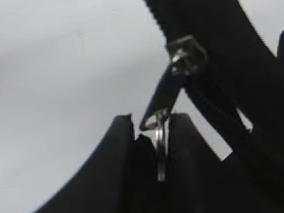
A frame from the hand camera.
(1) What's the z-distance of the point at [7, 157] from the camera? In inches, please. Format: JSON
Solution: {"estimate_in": 13.3}
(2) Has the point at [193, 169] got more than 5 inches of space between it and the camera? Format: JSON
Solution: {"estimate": false}
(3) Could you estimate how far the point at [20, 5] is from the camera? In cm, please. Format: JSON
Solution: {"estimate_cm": 42.0}
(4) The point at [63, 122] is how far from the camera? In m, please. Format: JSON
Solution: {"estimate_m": 0.341}
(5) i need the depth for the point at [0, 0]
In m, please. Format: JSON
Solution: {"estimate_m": 0.431}
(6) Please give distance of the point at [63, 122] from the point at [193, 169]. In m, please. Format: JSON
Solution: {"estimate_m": 0.266}
